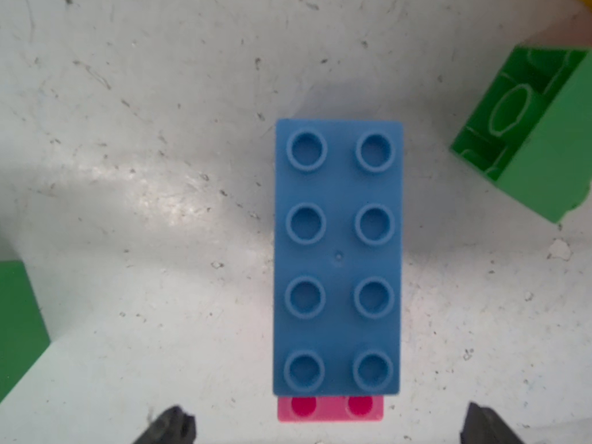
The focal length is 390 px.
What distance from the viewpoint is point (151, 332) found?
0.141 m

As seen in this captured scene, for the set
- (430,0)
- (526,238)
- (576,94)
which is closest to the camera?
(576,94)

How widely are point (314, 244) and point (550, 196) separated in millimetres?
56

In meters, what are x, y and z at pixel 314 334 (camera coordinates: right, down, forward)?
(0.005, 0.025, 0.093)

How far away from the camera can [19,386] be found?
0.151 metres

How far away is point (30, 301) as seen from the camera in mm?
134

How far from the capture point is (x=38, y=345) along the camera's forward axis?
0.451 ft

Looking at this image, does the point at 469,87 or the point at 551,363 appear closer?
the point at 469,87

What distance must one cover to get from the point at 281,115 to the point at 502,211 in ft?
0.249

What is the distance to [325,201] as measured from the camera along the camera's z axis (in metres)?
0.090

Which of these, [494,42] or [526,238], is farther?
[526,238]

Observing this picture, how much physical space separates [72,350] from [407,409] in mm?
125

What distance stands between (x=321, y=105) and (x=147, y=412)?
12.5 centimetres

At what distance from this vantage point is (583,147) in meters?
0.079

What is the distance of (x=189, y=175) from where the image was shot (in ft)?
0.390

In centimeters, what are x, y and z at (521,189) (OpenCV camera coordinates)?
(5.2, -0.7, 8.4)

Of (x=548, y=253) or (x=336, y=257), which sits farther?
(x=548, y=253)

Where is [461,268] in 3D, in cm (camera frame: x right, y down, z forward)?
(5.7, 1.5, 12.7)

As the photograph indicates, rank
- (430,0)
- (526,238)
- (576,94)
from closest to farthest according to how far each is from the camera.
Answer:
(576,94)
(430,0)
(526,238)

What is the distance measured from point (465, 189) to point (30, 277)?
14.2 cm

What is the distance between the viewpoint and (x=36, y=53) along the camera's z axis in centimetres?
10.8

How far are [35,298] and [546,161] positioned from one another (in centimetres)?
15.6

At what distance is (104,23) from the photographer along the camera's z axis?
0.104m
